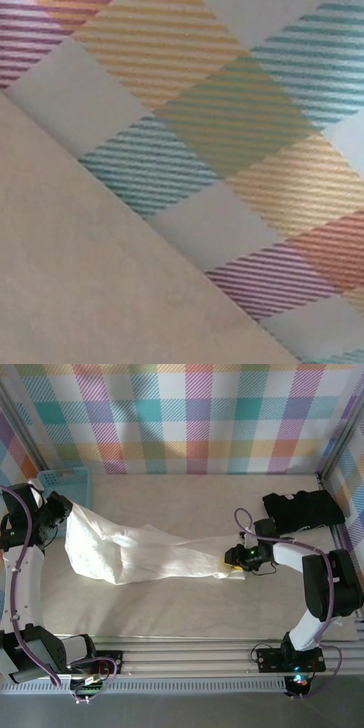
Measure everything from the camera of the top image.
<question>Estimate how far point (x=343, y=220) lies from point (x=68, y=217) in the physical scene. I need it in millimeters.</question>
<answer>228 mm</answer>
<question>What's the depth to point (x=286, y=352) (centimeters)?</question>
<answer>72.3 cm</answer>
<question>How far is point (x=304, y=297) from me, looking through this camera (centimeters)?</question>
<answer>69.1 cm</answer>
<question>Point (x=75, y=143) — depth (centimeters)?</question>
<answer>58.1 cm</answer>
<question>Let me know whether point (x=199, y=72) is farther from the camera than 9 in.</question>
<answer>Yes</answer>
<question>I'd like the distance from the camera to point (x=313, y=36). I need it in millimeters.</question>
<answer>498 mm</answer>
